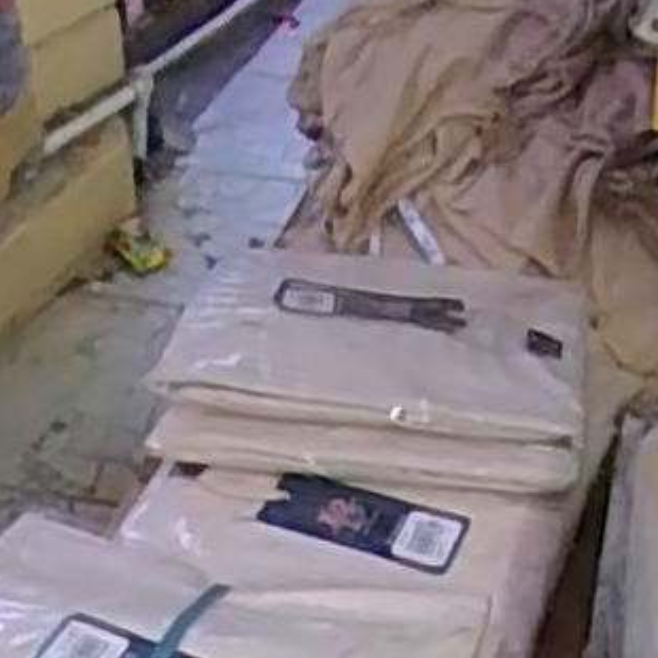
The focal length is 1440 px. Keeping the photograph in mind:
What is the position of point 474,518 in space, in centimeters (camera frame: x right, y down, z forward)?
(8.2, 10.8, 81.3)

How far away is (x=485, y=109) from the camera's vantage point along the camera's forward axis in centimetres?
102.6

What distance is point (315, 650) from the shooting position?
2.160 feet

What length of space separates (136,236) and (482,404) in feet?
4.280

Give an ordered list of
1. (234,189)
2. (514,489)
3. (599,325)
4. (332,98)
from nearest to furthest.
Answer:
(514,489) < (599,325) < (332,98) < (234,189)

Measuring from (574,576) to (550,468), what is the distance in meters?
0.063

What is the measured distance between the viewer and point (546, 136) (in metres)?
1.021

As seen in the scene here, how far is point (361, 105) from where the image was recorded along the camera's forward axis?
1.122 m

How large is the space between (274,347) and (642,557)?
0.376 m

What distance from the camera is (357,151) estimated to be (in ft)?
3.515

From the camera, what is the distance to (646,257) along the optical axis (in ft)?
3.259

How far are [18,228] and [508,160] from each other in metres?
1.010

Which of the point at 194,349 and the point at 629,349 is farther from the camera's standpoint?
the point at 629,349

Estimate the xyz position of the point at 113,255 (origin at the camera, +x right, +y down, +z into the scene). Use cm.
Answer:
(-30.1, -10.2, 203.4)

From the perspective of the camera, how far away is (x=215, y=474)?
0.858 m

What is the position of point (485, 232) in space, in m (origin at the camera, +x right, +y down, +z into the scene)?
(0.112, -0.069, 1.029)

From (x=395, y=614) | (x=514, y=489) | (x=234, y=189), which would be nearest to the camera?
(x=395, y=614)

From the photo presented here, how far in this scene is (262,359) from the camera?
2.850ft

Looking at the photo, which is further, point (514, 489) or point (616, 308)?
point (616, 308)

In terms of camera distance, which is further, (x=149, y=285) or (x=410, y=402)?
(x=149, y=285)

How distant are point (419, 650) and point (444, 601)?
0.043m

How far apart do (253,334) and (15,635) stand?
28.8 centimetres

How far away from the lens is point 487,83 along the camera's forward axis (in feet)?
3.472
